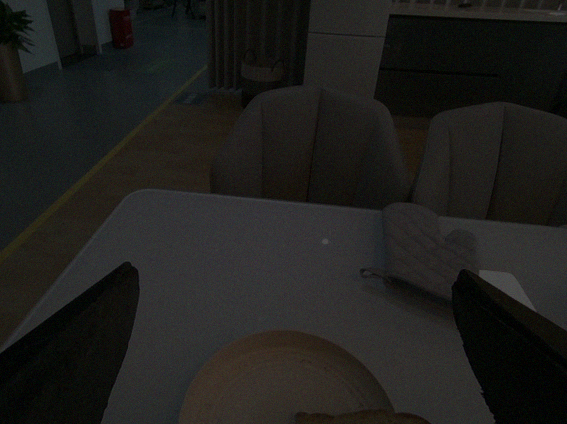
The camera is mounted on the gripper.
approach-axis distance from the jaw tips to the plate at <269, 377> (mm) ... 205
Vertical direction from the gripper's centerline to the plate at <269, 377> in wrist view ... down
